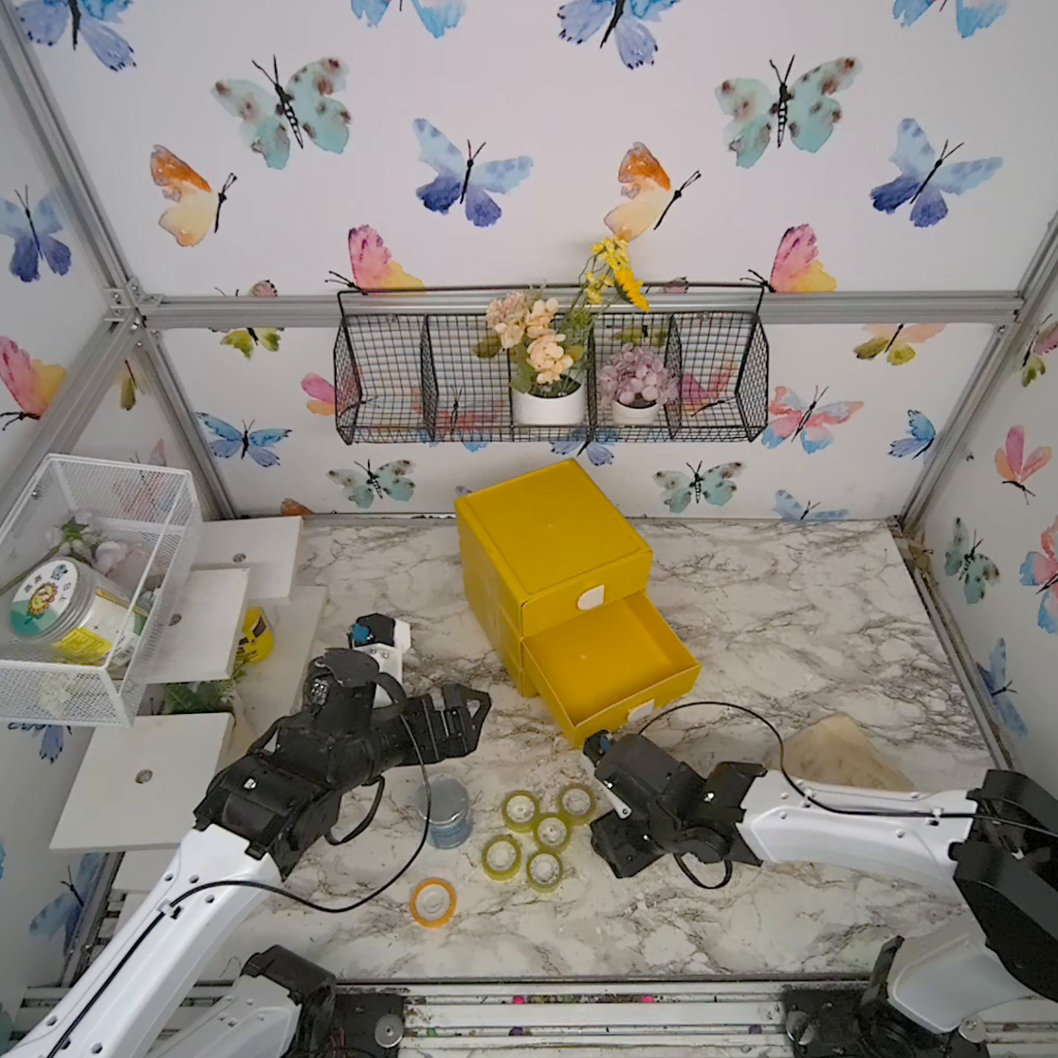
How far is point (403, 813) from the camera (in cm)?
90.9
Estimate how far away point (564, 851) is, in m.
0.878
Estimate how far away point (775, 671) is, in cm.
105.0
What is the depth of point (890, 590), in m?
1.147
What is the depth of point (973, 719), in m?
0.996
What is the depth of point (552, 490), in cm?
96.7
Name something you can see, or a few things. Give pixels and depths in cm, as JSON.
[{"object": "green tape roll front", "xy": [544, 868], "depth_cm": 86.4}, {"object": "yellow toy on shelf", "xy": [258, 641], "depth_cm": 100.2}]
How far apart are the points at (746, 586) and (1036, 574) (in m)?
0.386
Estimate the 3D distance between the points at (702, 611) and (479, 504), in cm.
40.4
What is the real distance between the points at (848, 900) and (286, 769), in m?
0.670
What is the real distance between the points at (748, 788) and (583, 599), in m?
0.337
